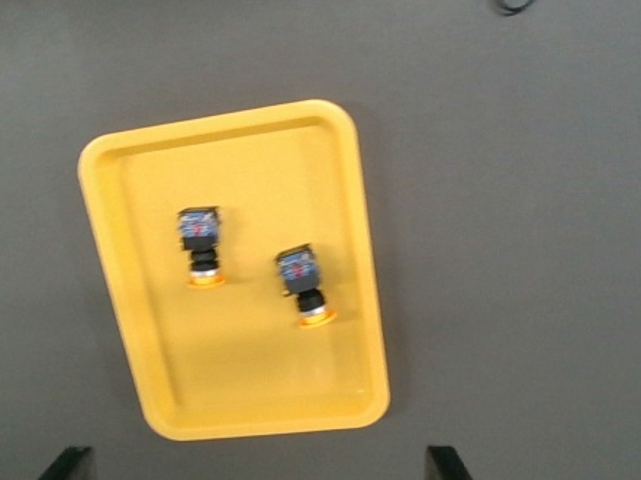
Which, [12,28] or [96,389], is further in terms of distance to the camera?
[96,389]

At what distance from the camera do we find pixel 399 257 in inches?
22.19

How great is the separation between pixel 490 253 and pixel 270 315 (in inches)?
9.04

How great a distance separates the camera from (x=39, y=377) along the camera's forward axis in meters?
0.627

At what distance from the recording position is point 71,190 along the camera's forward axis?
0.569m

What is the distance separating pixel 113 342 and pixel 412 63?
0.426 metres

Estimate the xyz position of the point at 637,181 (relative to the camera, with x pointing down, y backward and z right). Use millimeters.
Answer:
(-52, -531, 289)

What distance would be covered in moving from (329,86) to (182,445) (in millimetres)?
433

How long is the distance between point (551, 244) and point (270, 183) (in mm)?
277

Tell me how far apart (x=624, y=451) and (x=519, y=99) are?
1.270ft

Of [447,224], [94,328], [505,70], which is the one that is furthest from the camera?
[94,328]

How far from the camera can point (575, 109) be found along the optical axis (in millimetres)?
519

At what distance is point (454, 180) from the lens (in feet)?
1.776

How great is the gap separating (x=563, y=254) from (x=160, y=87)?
1.375 feet

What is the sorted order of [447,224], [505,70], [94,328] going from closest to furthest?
[505,70] → [447,224] → [94,328]

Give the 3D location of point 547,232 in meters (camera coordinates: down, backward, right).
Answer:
(-0.006, -0.548, 0.215)

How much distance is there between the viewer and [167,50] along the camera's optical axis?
528 millimetres

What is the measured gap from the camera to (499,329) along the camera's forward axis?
57.5 centimetres

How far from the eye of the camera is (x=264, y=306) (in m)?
0.584

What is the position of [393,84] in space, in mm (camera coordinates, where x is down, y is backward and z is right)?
(-141, -523, 66)

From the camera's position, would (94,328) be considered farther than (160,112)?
Yes

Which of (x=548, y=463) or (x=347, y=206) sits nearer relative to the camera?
(x=347, y=206)

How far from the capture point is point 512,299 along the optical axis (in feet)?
1.859
